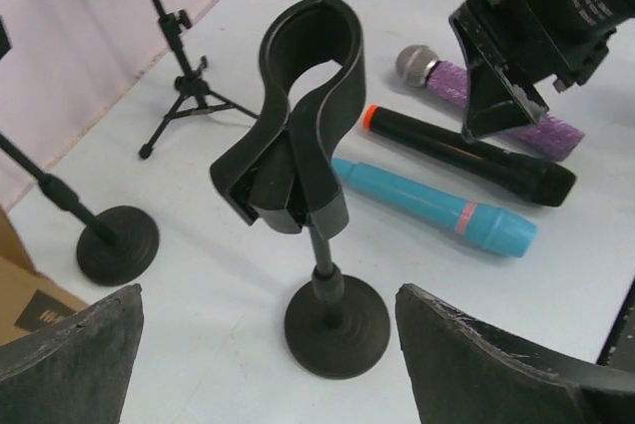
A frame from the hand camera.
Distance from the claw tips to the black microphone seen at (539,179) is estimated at 409 mm.
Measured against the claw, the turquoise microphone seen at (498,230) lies right.
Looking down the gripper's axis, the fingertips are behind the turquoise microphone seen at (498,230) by 200 mm.
